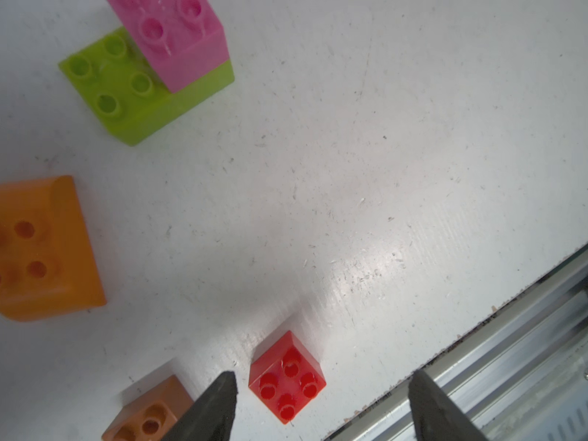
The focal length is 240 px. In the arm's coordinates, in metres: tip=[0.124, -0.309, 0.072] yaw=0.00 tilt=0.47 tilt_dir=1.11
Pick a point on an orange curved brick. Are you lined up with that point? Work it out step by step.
Orange curved brick: pixel (28, 248)
Going straight down, the gripper lands at: (290, 319)
Gap right in the picture ≈ -0.114 m
Gap up in the picture ≈ 0.047 m
Picture right, in the arm's axes = (cos(yaw), sin(yaw)) = (cos(0.00), sin(0.00)) = (1.000, 0.000)
Picture up, in the arm's axes = (-sin(yaw), cos(yaw)) = (0.000, 1.000)
Move = gap right × picture right + gap up × picture up = -0.114 × (1.000, 0.000) + 0.047 × (0.000, 1.000) = (-0.114, 0.047) m
Goal = tip + move = (0.124, -0.309) + (-0.114, 0.047) = (0.010, -0.262) m
Length of the move = √((-0.114)² + 0.047²) = 0.123 m
Lined up (within 0.02 m)? 0.123 ≥ 0.02, so no
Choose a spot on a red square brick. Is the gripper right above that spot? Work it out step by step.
Red square brick: pixel (287, 375)
Going straight down, the gripper lands at: (290, 319)
Gap right in the picture ≈ -0.005 m
Gap up in the picture ≈ -0.019 m
Picture right, in the arm's axes = (cos(yaw), sin(yaw)) = (cos(0.00), sin(0.00)) = (1.000, 0.000)
Picture up, in the arm's axes = (-sin(yaw), cos(yaw)) = (0.000, 1.000)
Move = gap right × picture right + gap up × picture up = -0.005 × (1.000, 0.000) + (-0.019) × (0.000, 1.000) = (-0.005, -0.019) m
Goal = tip + move = (0.124, -0.309) + (-0.005, -0.019) = (0.119, -0.328) m
Length of the move = √((-0.005)² + (-0.019)²) = 0.01965 m
Lined up (within 0.02 m)? 0.01965 < 0.02, so yes
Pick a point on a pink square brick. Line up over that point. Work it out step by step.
Pink square brick: pixel (181, 42)
Going straight down, the gripper lands at: (290, 319)
Gap right in the picture ≈ -0.048 m
Gap up in the picture ≈ 0.124 m
Picture right, in the arm's axes = (cos(yaw), sin(yaw)) = (cos(0.00), sin(0.00)) = (1.000, 0.000)
Picture up, in the arm's axes = (-sin(yaw), cos(yaw)) = (0.000, 1.000)
Move = gap right × picture right + gap up × picture up = -0.048 × (1.000, 0.000) + 0.124 × (0.000, 1.000) = (-0.048, 0.124) m
Goal = tip + move = (0.124, -0.309) + (-0.048, 0.124) = (0.076, -0.185) m
Length of the move = √((-0.048)² + 0.124²) = 0.133 m
Already lined up (within 0.02 m)? 0.133 ≥ 0.02, so no
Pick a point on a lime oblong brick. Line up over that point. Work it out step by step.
Lime oblong brick: pixel (120, 88)
Going straight down, the gripper lands at: (290, 319)
Gap right in the picture ≈ -0.079 m
Gap up in the picture ≈ 0.114 m
Picture right, in the arm's axes = (cos(yaw), sin(yaw)) = (cos(0.00), sin(0.00)) = (1.000, 0.000)
Picture up, in the arm's axes = (-sin(yaw), cos(yaw)) = (0.000, 1.000)
Move = gap right × picture right + gap up × picture up = -0.079 × (1.000, 0.000) + 0.114 × (0.000, 1.000) = (-0.079, 0.114) m
Goal = tip + move = (0.124, -0.309) + (-0.079, 0.114) = (0.045, -0.195) m
Length of the move = √((-0.079)² + 0.114²) = 0.139 m
Already lined up (within 0.02 m)? 0.139 ≥ 0.02, so no
